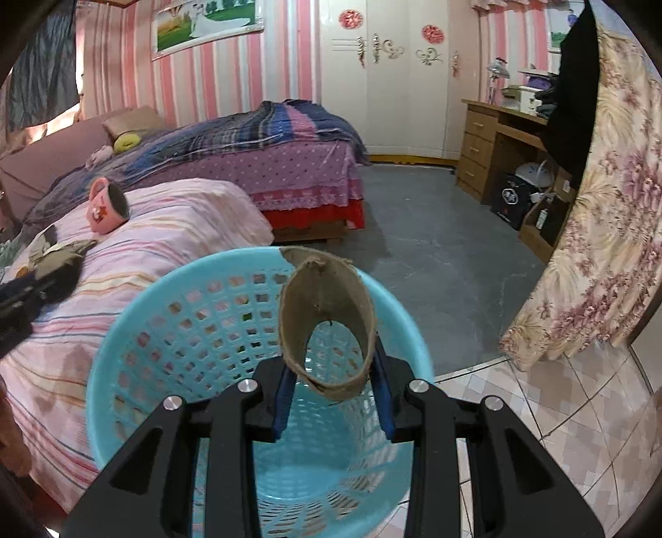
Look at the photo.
Euclidean distance the wooden desk at (497, 141) to the blue basket at (137, 344) (mm): 1914
real distance the spot at pixel (279, 398) to the spot at pixel (359, 82) (mm): 2350
the spot at pixel (275, 312)–the spot at pixel (112, 279) distance (mm): 206
farther from viewpoint the wooden desk at (497, 141) vs the blue basket at (137, 344): wooden desk
which nearer the spot at pixel (279, 398) vs the spot at pixel (275, 312): spot at pixel (279, 398)
